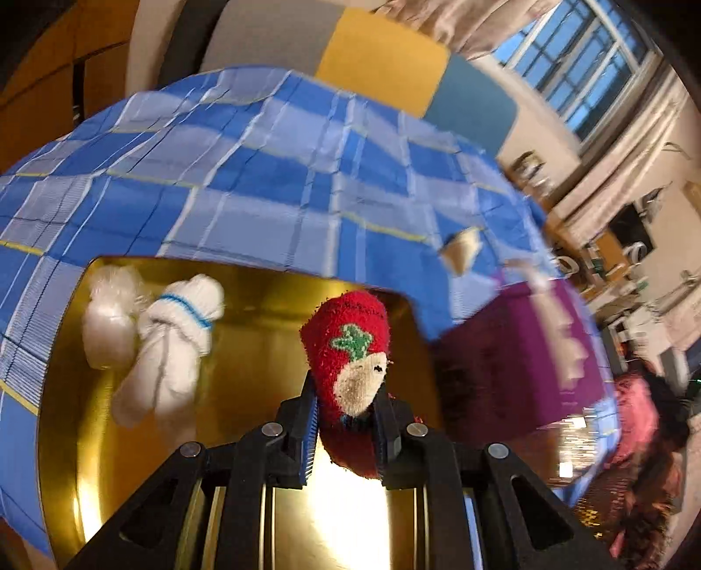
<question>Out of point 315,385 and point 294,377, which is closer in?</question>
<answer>Point 315,385</answer>
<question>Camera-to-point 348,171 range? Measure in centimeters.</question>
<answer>43.8 centimetres</answer>
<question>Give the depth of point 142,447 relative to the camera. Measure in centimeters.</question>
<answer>13.4 centimetres</answer>
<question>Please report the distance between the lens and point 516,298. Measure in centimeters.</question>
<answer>15.7 centimetres</answer>
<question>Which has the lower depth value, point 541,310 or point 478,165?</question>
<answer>Point 541,310</answer>
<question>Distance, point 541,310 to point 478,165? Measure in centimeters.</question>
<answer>65.8 centimetres</answer>
